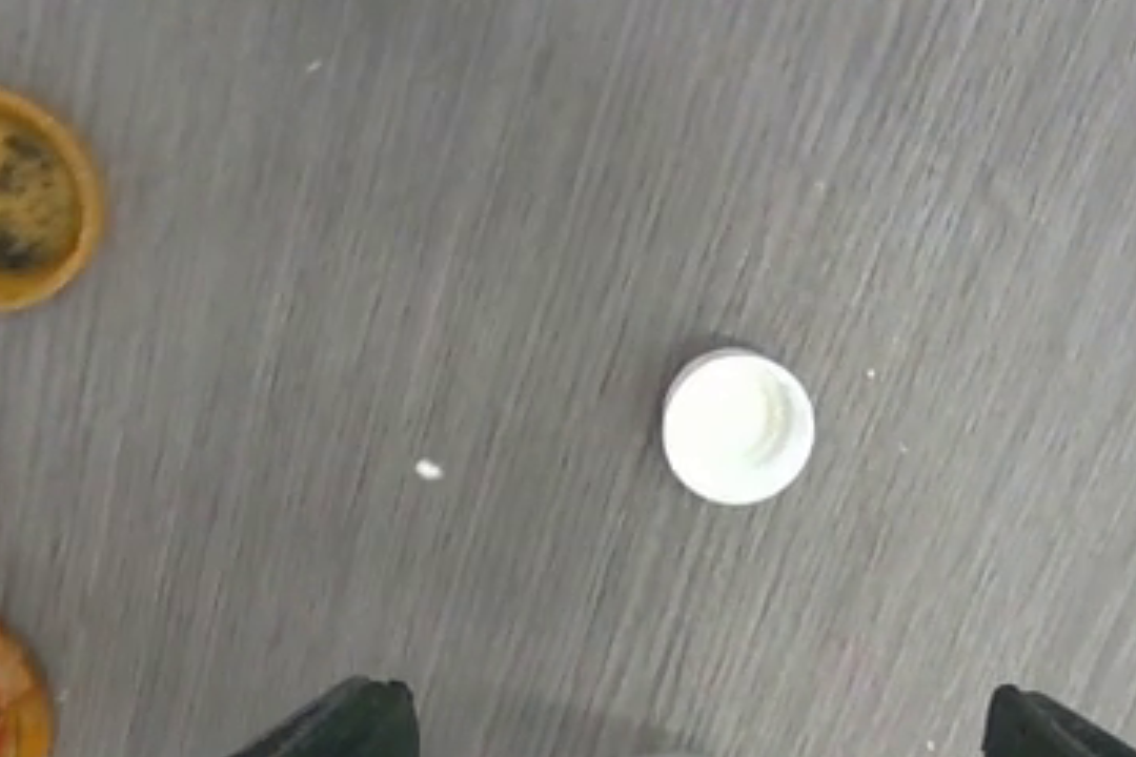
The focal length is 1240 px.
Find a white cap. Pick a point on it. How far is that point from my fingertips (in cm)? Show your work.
Where the fingertips would meet: pixel (697, 704), depth: about 14.9 cm
White cap: pixel (739, 411), depth: about 25.5 cm
Forward = object depth - fingertip depth = 25.5 - 14.9 = 10.6 cm
Right of the fingertips: about 0.6 cm
Down from the fingertips: about -4.7 cm
Distance = sqrt(forward^2 + right^2 + down^2) = sqrt(10.6^2 + 0.6^2 + (-4.7)^2) = 11.6 cm
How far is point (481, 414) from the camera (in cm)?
26.1
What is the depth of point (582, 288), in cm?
25.4
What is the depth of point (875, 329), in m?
0.265
